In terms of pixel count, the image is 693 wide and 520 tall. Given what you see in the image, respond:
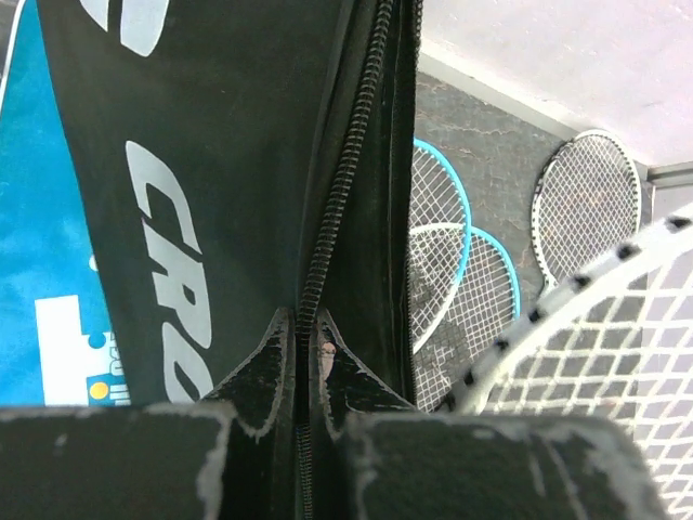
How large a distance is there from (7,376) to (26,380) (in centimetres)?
1.1

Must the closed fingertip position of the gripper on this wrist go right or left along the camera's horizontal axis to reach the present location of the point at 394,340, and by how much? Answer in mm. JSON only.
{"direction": "right", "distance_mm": 28}

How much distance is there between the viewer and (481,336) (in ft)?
1.723

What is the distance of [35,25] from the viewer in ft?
0.939

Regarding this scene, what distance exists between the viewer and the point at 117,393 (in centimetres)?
30.7

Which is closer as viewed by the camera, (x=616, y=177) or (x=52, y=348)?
(x=52, y=348)

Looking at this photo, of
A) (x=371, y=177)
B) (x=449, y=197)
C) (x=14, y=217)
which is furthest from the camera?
(x=449, y=197)

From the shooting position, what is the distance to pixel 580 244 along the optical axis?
628 mm

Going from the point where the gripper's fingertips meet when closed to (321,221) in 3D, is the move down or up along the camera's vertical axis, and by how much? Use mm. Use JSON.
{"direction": "up", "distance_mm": 29}

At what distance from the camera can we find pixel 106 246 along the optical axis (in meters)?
0.277

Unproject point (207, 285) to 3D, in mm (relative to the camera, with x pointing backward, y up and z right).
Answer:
(-187, -10, -57)

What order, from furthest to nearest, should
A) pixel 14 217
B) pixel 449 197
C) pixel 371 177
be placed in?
1. pixel 449 197
2. pixel 14 217
3. pixel 371 177

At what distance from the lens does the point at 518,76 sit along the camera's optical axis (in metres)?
0.534

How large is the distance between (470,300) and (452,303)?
2.8cm

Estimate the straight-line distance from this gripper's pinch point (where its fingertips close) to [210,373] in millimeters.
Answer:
70

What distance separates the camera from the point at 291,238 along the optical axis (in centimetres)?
13.7

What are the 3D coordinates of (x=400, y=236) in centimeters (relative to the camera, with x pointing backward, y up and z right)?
(-13.9, 0.7, 1.5)

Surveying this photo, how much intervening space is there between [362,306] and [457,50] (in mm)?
436

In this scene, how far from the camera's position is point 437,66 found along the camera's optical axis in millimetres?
501

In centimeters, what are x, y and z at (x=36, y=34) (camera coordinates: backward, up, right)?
(-28.6, 14.6, -20.1)

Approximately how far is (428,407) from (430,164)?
0.818ft

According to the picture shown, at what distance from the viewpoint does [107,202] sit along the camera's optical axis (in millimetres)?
262

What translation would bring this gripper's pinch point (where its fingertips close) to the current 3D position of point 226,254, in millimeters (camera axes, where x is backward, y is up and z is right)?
(-22, 21, -31)

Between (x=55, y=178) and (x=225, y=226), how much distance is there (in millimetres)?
191

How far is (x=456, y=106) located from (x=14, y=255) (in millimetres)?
435

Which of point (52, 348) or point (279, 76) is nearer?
point (279, 76)
